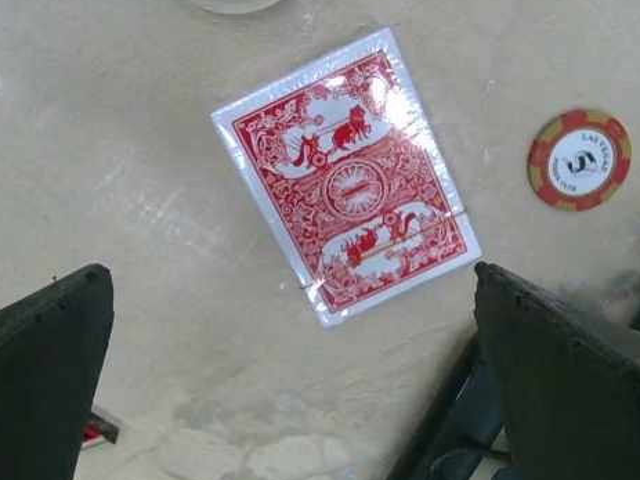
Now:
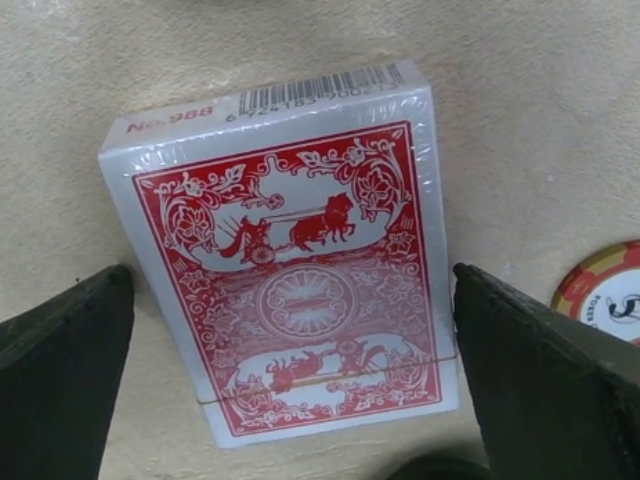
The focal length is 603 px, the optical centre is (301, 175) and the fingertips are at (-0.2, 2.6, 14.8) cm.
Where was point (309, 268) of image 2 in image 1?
[350, 162]
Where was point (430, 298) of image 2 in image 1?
[432, 166]
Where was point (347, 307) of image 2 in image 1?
[381, 187]
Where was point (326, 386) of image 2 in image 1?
[385, 255]
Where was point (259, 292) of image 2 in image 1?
[323, 188]
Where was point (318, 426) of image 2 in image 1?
[388, 291]
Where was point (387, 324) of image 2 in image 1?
[411, 194]
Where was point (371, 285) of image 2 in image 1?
[392, 166]
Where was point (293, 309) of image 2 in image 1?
[347, 196]
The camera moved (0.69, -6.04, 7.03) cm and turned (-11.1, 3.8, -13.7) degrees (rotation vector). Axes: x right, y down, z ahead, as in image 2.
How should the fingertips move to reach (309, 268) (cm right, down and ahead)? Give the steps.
Match in image 1: (350, 162)
Lens distortion: small
Without the rotation = (350, 162) rotated by (11.1, -3.8, 13.7) degrees = (327, 52)
Shift in y = 52 - 268 = -216 px
Pixels from centre = 52 - 175 = -123 px
Depth = (focal length * move down - pixels from centre * move ahead) / shift = (603 * (-6.04) - (-123) * 7.03) / (-216) = (-3642.12 - (-864.69)) / (-216) = -2777.43 / (-216) = 12.9 cm
Right of the camera = (x - centre x) * depth / focal length = (309 - 301) * 12.9 / 603 = 0.2 cm
Down from the camera = (y - centre y) * depth / focal length = (268 - 175) * 12.9 / 603 = 2.0 cm
Offset = (right, down, depth) - fingertips = (0.2, 2.0, 12.9) - (-0.2, 2.6, 14.8) = (0.4, -0.6, -1.9) cm
Between the fingers? no
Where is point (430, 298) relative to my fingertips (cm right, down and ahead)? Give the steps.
Match in image 1: (432, 166)
Lens distortion: small
Without the rotation = (432, 166) rotated by (11.1, -3.8, 13.7) degrees = (405, 76)
Shift in y = 76 - 298 = -222 px
Pixels from centre = 76 - 175 = -99 px
Depth = (focal length * move down - pixels from centre * move ahead) / shift = (603 * (-6.04) - (-99) * 7.03) / (-222) = (-3642.12 - (-695.97)) / (-222) = -2946.15 / (-222) = 13.3 cm
Right of the camera = (x - centre x) * depth / focal length = (430 - 301) * 13.3 / 603 = 2.8 cm
Down from the camera = (y - centre y) * depth / focal length = (298 - 175) * 13.3 / 603 = 2.7 cm
Offset = (right, down, depth) - fingertips = (2.8, 2.7, 13.3) - (-0.2, 2.6, 14.8) = (3.0, 0.1, -1.5) cm
Between the fingers? maybe
